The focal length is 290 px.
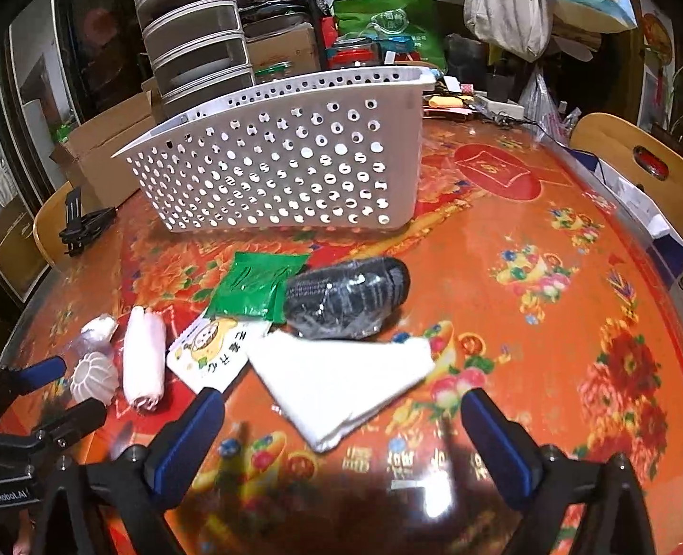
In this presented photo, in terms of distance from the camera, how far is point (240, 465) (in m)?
0.12

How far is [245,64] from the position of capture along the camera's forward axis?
0.53 metres

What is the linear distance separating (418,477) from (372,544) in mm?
40

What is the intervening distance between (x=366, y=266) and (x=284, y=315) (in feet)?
0.16

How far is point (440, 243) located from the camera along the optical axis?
0.735ft

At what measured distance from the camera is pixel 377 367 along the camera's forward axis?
12.9 cm

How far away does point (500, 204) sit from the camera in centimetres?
25.6

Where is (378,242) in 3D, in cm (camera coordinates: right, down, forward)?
(2.9, -2.8, 23.3)

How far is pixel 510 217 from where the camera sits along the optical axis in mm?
241

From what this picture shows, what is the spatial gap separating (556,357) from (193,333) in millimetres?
240

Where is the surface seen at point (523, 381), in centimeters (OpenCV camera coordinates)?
(10.3, 5.6, 13.4)

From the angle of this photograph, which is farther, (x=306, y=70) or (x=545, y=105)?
(x=306, y=70)

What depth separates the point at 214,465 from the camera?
0.12 meters

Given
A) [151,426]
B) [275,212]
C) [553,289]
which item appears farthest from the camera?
[275,212]

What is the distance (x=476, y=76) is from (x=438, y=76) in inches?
21.73

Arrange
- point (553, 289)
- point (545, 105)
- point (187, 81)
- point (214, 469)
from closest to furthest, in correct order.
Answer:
1. point (214, 469)
2. point (553, 289)
3. point (187, 81)
4. point (545, 105)

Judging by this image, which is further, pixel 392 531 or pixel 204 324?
pixel 204 324

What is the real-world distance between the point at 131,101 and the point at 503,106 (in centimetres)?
79.1

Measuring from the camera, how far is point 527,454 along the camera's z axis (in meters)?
0.06

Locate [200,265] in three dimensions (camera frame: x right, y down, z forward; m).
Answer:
(-0.132, -0.014, 0.252)

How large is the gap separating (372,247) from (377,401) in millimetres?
135

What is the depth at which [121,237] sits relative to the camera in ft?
1.14

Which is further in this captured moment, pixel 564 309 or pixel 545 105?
pixel 545 105
